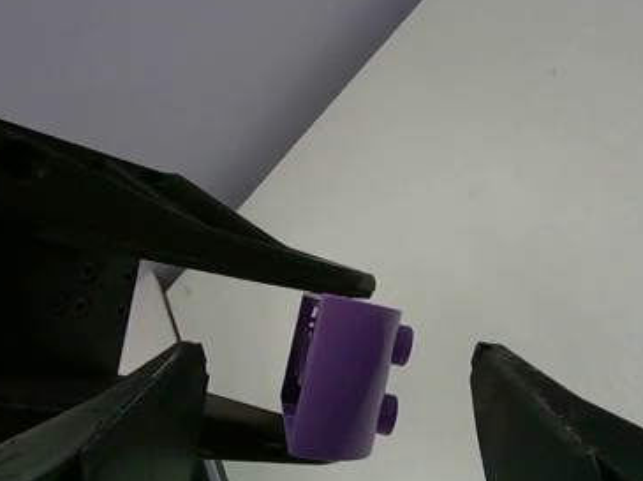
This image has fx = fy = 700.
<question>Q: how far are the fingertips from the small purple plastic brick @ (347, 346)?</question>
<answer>Approximately 0.016 meters.</answer>
